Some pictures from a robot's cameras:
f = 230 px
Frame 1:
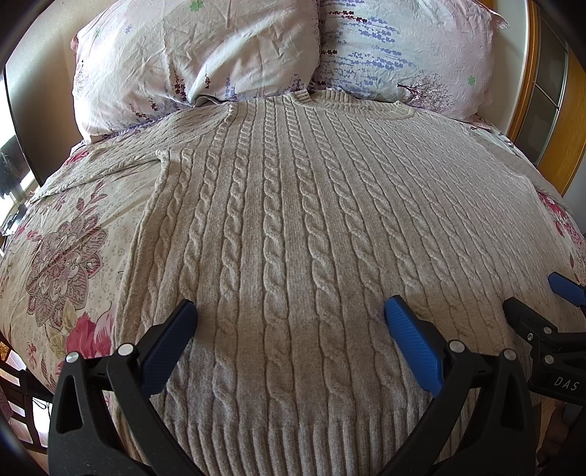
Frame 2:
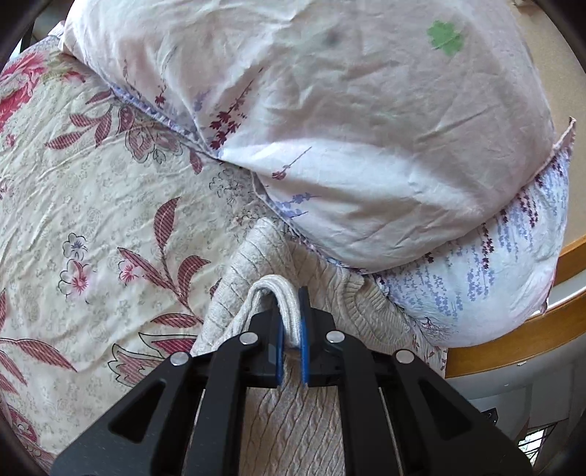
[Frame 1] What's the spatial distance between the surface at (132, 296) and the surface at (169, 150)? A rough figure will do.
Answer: 0.17 m
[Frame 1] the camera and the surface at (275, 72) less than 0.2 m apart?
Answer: No
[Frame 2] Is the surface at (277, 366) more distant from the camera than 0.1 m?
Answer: No
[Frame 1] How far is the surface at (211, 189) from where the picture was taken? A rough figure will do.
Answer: 0.17 m
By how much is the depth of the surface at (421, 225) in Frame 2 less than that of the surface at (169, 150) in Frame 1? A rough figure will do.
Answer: 0.03 m
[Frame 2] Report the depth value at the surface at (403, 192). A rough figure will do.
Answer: 0.14 m
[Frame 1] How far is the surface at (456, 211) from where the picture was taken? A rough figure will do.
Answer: 0.16 m
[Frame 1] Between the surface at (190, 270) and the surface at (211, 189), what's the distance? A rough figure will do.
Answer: 0.07 m
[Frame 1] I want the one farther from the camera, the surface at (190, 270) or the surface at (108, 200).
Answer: The surface at (108, 200)
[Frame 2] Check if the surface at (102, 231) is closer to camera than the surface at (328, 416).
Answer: Yes
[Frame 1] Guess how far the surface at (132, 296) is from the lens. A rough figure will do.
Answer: 0.11 m
